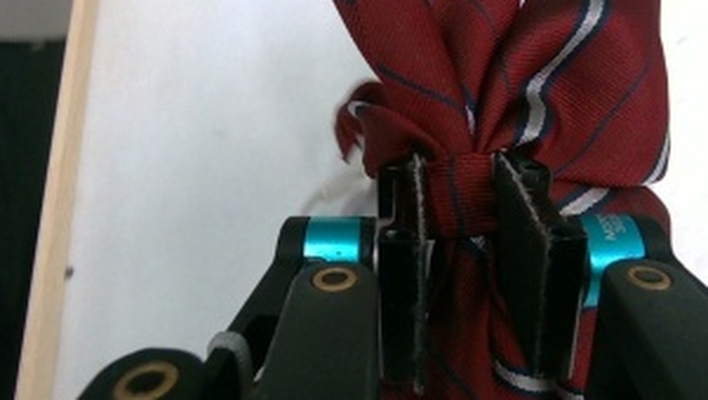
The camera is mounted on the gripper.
Length of the straight line joining pixel (586, 142) and pixel (633, 292), in mm?
About 54 millimetres.
Relative to the camera, is pixel (633, 292) farther off than pixel (678, 88)?
no
Does the gap between the lens and pixel (163, 198) exceed 73 millimetres?
yes
How far into the scene is pixel (212, 172), counting from the camera, in mm?
171 millimetres, roughly.
